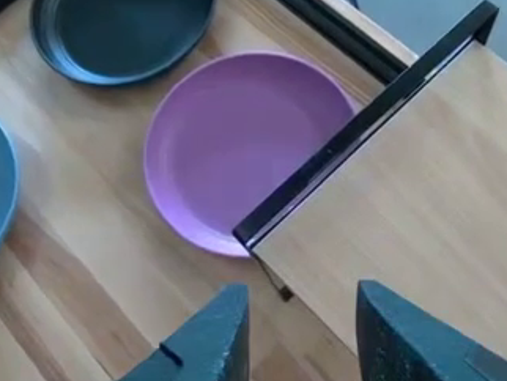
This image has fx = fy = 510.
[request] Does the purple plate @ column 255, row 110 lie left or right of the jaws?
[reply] Left.
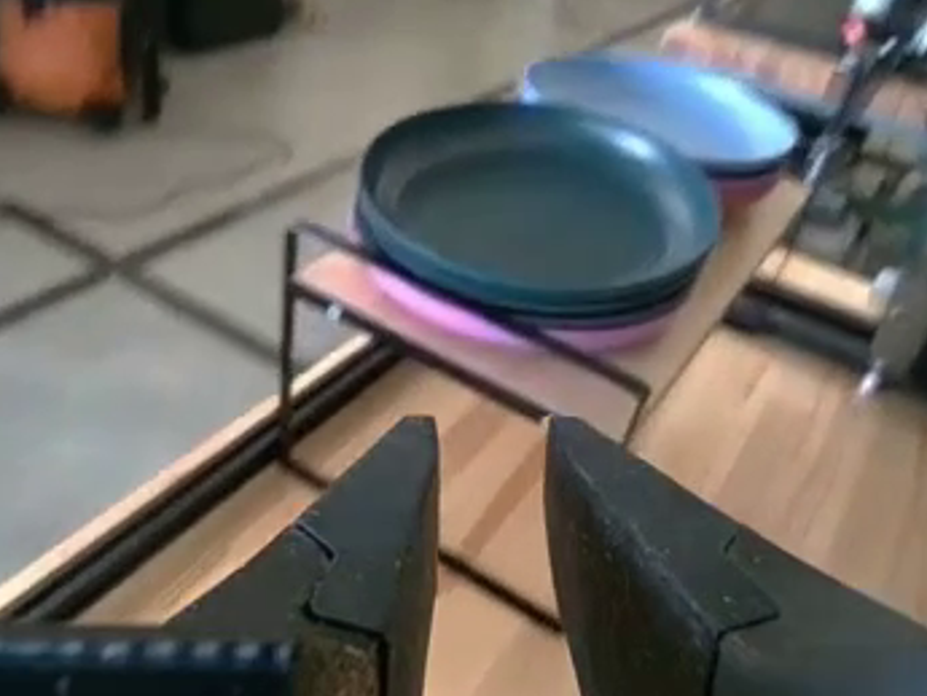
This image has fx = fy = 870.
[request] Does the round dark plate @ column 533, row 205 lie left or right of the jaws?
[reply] Right.
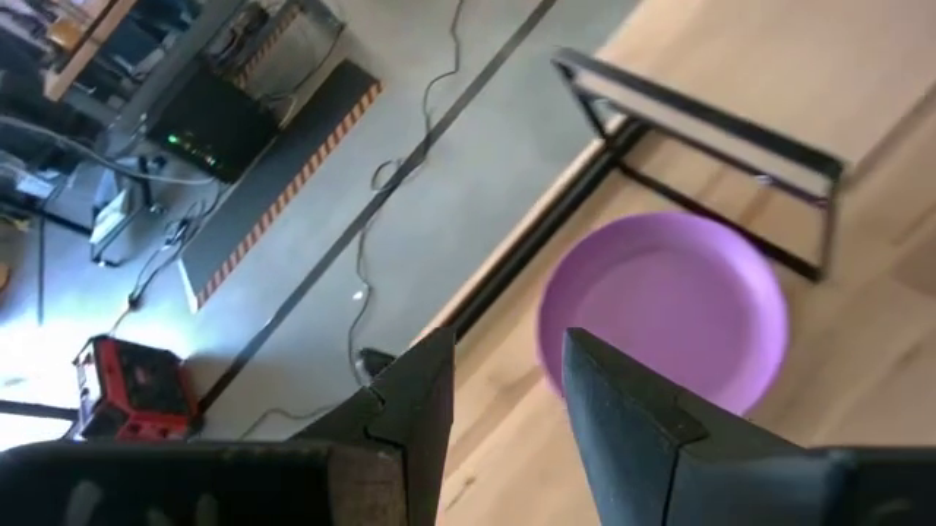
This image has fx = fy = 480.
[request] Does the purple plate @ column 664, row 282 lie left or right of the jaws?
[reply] Right.
